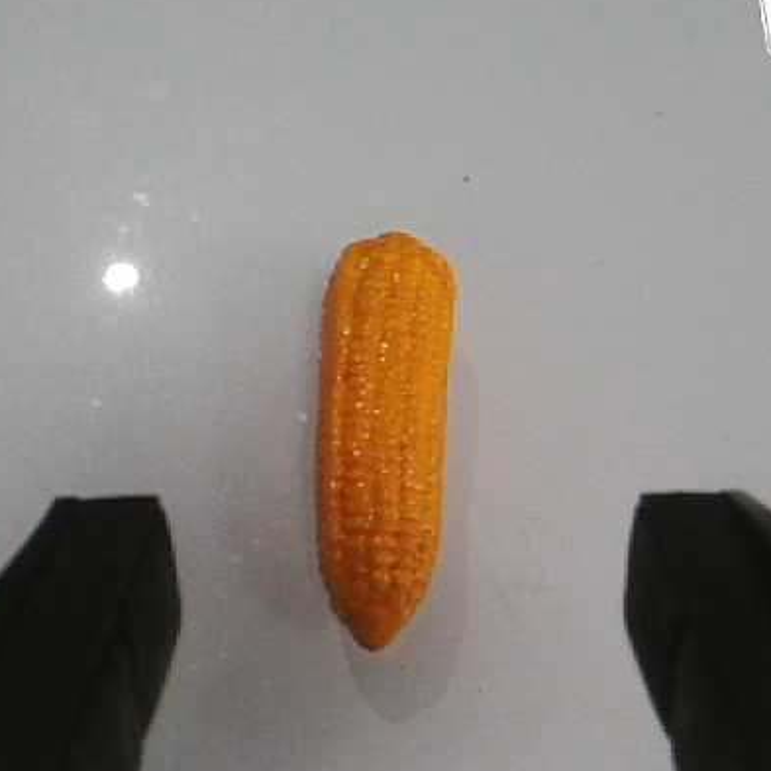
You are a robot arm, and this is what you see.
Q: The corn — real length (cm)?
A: around 13.3 cm
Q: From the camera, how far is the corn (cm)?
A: around 31.9 cm
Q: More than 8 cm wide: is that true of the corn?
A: no
